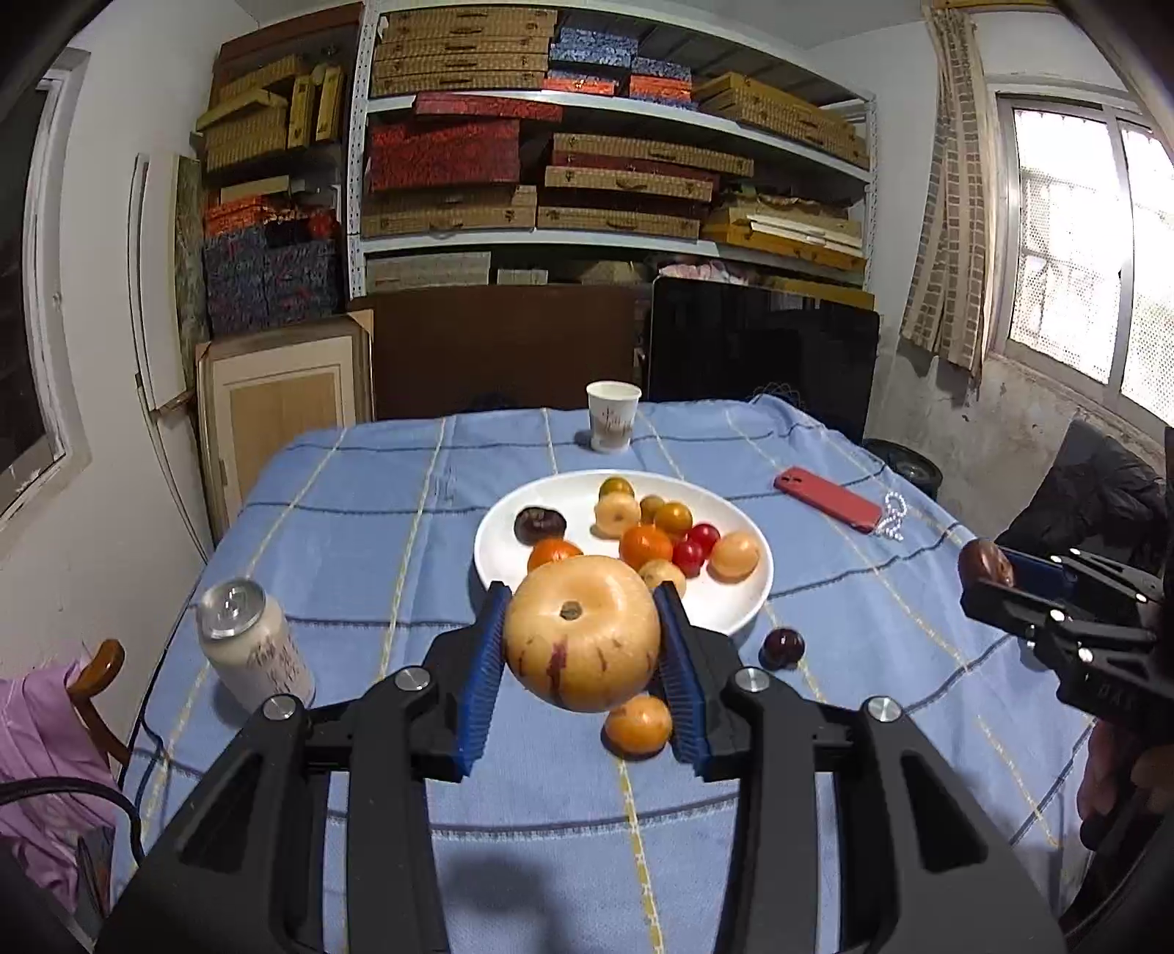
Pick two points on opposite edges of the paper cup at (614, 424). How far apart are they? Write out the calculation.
True size ~ 10.1 cm
Opposite edges: (614, 381), (614, 452)
Apparent size = 452 - 381 = 71 px
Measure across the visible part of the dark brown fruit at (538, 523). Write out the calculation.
True size ~ 4.8 cm
Opposite edges: (513, 531), (563, 517)
Apparent size = sqrt((563 - 513)**2 + (531 - 517)**2) = 52 px
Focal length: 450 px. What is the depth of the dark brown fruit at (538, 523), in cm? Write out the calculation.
Depth = focal length * true size / apparent size = 450 * 4.8 / 52 = 41.5 cm
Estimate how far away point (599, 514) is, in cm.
42.5
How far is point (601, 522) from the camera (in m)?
0.43
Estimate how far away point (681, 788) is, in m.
0.22
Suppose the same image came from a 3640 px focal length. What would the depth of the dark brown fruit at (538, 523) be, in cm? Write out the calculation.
Depth = focal length * true size / apparent size = 3640 * 4.8 / 52 = 336.0 cm
